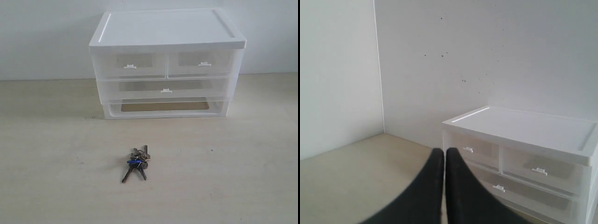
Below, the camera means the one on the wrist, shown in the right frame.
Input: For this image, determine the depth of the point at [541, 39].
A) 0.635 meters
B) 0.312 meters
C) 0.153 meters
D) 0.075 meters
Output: A
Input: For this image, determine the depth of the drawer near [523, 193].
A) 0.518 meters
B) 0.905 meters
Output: A
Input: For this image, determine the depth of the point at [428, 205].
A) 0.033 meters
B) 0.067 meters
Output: B
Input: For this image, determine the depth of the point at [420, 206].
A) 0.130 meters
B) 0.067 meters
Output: B
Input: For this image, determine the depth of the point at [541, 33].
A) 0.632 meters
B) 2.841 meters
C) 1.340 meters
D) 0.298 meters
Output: A
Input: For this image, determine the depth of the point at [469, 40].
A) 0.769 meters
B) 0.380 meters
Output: A
